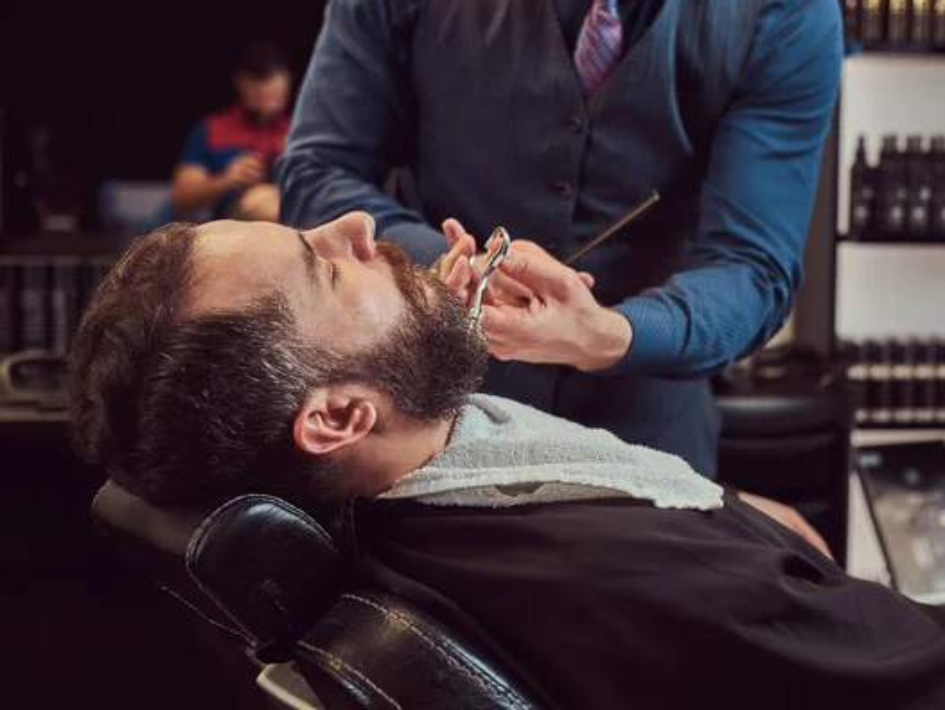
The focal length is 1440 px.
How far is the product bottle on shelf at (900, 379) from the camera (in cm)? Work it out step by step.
Endpoints: (899, 340), (899, 409)
True size ≈ 21.9 cm
Apparent size = 409 − 340 = 69 px
Depth = focal length × true size ÷ apparent size = 1440 × 21.9 ÷ 69 = 457.0 cm
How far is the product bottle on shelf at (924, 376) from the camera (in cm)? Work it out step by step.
Endpoints: (925, 341), (924, 409)
True size ≈ 21.6 cm
Apparent size = √((925 − 924)² + (409 − 341)²) = 68 px
Depth = focal length × true size ÷ apparent size = 1440 × 21.6 ÷ 68 = 457.4 cm
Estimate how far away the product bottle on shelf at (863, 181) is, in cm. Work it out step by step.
Endpoints: (864, 137), (859, 240)
True size ≈ 32.2 cm
Apparent size = √((864 − 859)² + (240 − 137)²) = 103 px
Depth = focal length × true size ÷ apparent size = 1440 × 32.2 ÷ 103 = 450.2 cm
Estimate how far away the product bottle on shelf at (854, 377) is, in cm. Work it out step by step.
Endpoints: (840, 341), (858, 420)
True size ≈ 25.5 cm
Apparent size = √((858 − 840)² + (420 − 341)²) = 81 px
Depth = focal length × true size ÷ apparent size = 1440 × 25.5 ÷ 81 = 453.3 cm
